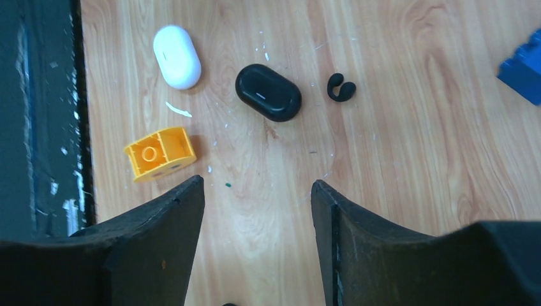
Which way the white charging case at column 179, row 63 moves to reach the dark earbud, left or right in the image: right.
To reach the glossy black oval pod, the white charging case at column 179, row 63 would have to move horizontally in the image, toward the right.
